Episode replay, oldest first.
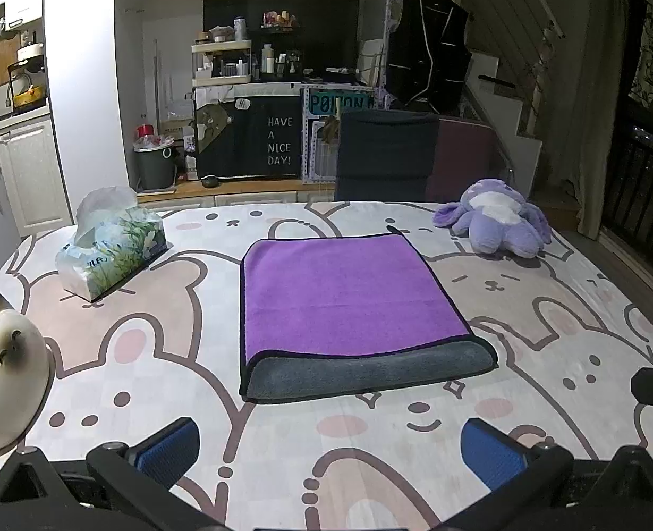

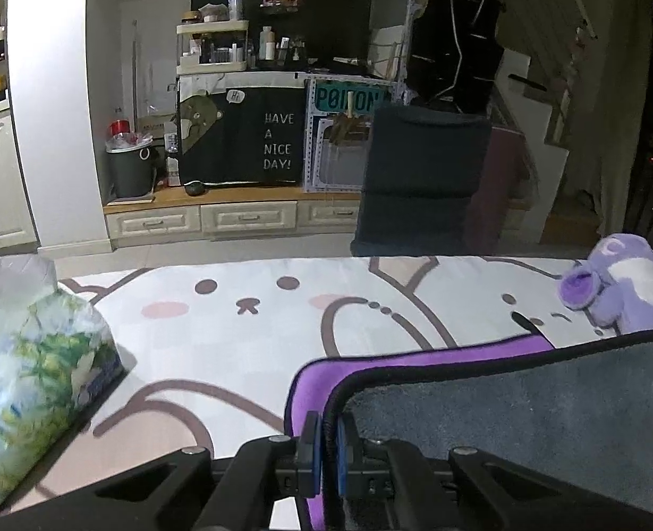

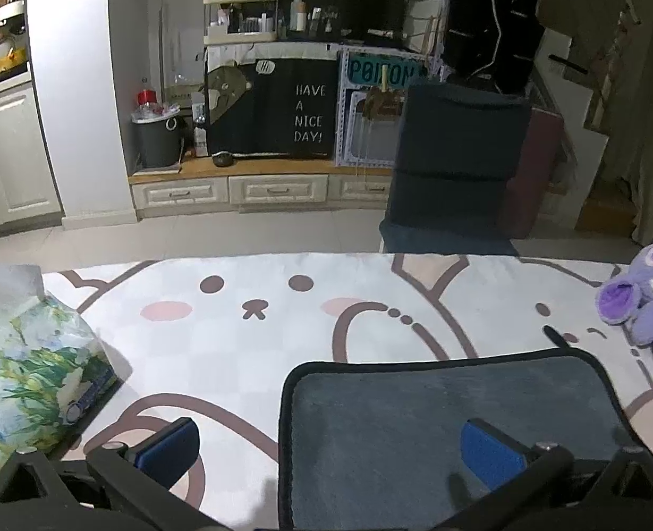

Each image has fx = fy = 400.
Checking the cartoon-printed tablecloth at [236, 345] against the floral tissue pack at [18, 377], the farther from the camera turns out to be the cartoon-printed tablecloth.
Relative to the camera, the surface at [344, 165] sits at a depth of 1.90 metres.
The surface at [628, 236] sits 2.26 metres from the camera.
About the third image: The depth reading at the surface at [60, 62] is 1.34 metres.
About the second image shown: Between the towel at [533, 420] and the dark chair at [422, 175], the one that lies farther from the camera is the dark chair.
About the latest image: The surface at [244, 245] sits 1.74 metres from the camera.
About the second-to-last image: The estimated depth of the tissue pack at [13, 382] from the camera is 0.19 metres.
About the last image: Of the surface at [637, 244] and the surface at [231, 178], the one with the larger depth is the surface at [637, 244].
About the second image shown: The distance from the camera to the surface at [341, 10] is 1.85 metres.
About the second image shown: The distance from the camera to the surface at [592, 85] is 2.20 metres.
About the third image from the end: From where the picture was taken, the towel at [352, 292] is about 0.55 metres away.
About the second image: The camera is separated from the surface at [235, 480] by 0.08 metres.
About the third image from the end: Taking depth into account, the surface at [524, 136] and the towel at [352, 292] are 2.34 metres apart.
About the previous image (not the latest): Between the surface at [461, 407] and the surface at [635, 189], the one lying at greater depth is the surface at [635, 189].
